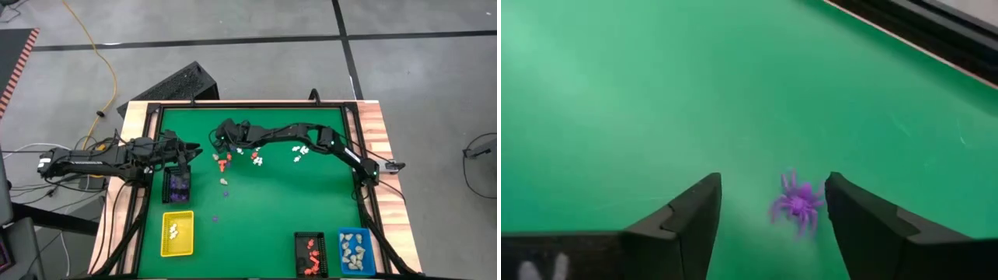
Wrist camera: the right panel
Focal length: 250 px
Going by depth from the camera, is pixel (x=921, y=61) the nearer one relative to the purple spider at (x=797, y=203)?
No.

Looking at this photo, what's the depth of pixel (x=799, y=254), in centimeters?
11.4 cm.

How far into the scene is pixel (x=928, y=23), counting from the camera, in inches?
6.1 in.

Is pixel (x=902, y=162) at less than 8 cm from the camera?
No.

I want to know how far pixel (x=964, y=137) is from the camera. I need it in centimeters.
13.6 cm.

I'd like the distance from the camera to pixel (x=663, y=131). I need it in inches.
5.7 in.

